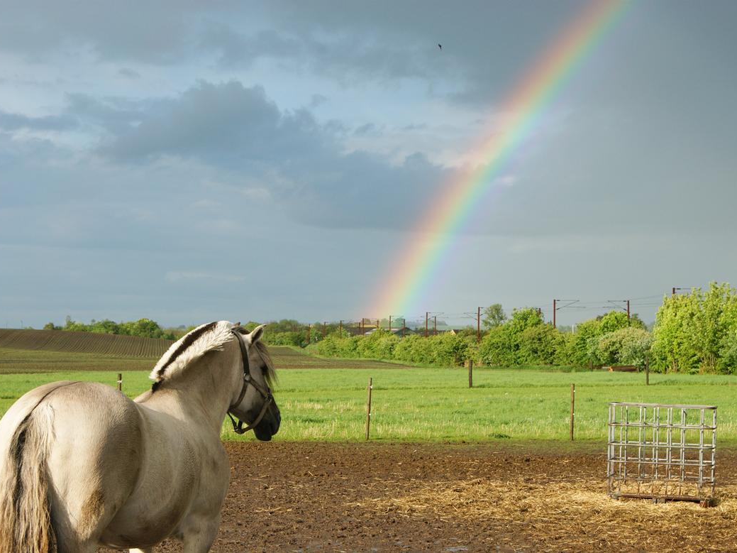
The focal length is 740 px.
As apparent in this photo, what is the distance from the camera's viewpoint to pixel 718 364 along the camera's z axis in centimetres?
6206

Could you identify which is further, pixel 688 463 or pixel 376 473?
pixel 376 473

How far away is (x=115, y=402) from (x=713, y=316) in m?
67.8

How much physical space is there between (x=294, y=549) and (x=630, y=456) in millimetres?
11126

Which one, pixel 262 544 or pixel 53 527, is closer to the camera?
pixel 53 527

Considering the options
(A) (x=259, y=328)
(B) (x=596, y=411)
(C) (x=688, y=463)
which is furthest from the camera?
(B) (x=596, y=411)

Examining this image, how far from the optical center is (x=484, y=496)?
10.4 meters

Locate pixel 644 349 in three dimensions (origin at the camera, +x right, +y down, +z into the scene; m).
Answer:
(26.66, 7.07, 71.24)

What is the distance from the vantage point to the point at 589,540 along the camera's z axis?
7.99 m

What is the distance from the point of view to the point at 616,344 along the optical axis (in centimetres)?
7359

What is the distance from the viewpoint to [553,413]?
977 inches

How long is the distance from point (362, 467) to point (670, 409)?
5648 millimetres

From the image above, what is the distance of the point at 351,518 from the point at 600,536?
288 cm

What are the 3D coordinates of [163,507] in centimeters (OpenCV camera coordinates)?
(-109, 123, 398)

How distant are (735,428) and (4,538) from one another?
2077cm

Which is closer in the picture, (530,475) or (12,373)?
(530,475)

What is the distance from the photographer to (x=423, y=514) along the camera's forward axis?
9.27m

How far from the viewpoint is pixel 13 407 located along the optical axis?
12.1ft

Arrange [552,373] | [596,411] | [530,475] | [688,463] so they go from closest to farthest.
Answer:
[688,463] < [530,475] < [596,411] < [552,373]

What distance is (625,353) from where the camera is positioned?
7246 centimetres

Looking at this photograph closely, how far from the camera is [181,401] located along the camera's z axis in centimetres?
461

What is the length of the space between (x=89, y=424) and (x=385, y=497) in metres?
7.29

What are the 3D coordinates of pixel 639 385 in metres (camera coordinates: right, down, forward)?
(15.76, 6.32, 42.89)
